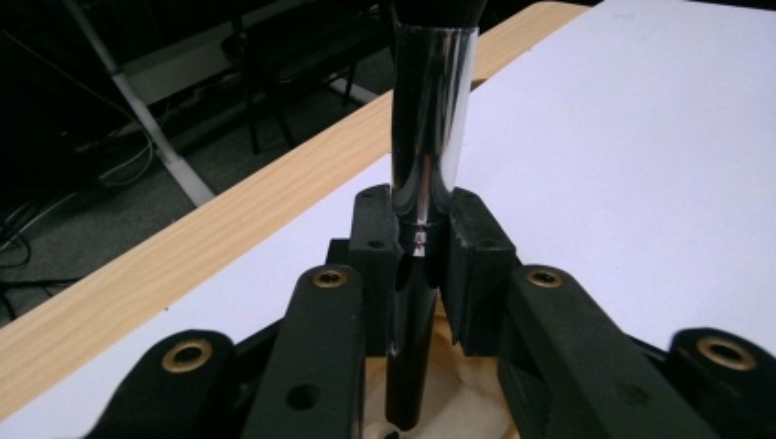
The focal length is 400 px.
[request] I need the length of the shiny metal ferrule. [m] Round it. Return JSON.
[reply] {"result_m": 0.05}
